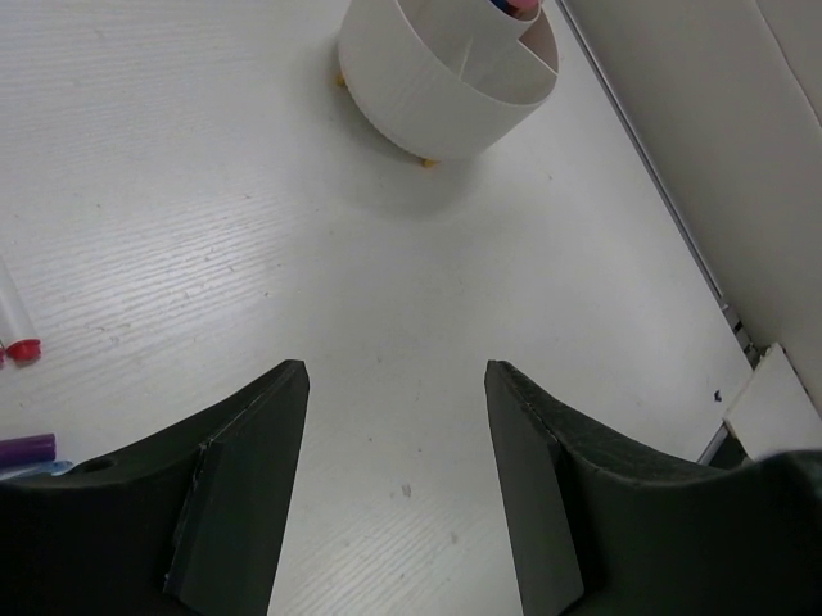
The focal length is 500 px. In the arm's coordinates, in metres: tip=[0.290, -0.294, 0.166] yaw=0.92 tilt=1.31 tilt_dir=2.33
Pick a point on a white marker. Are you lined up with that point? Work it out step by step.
White marker: pixel (18, 336)
Spot straight below the gripper: (258, 435)
Gap right in the image ≈ -0.114 m
Gap up in the image ≈ 0.036 m
Image right, in the arm's axes = (cos(yaw), sin(yaw)) = (cos(0.92), sin(0.92)) = (0.606, 0.796)
Image up, in the arm's axes = (-sin(yaw), cos(yaw)) = (-0.796, 0.606)
Move = gap right · image right + gap up · image up = -0.114 · (0.606, 0.796) + 0.036 · (-0.796, 0.606) = (-0.098, -0.069) m
Goal = tip + move = (0.290, -0.294) + (-0.098, -0.069) = (0.192, -0.363) m
Length of the move = √((-0.098)² + (-0.069)²) = 0.120 m
Lined up (within 0.02 m)? 0.120 ≥ 0.02, so no
